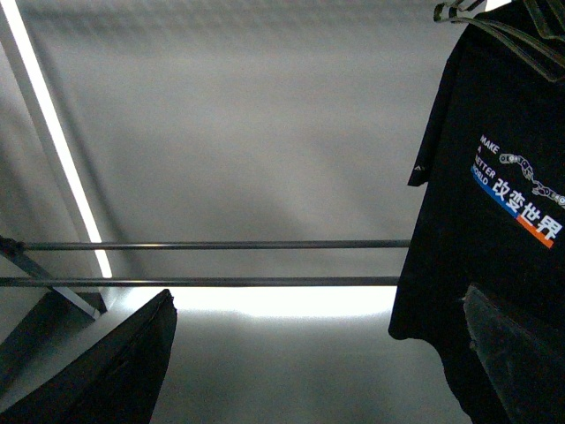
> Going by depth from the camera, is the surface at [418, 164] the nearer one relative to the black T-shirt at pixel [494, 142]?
no
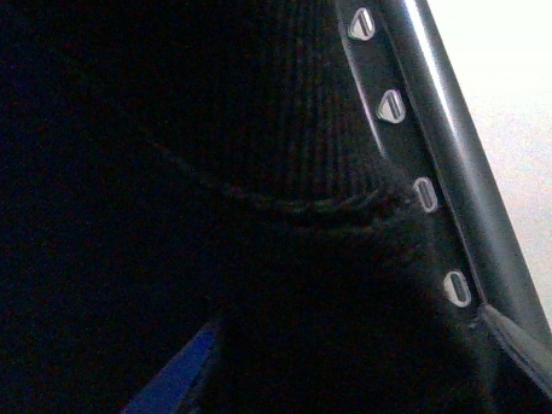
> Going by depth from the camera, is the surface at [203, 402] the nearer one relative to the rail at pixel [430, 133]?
yes
